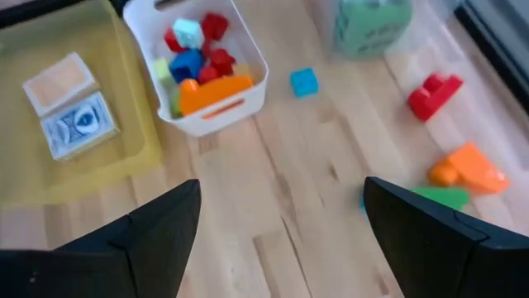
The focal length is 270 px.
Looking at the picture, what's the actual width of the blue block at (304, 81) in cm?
I'd estimate 3.9 centimeters.
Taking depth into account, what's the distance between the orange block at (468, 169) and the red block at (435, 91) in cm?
They're about 10.7 centimeters apart.
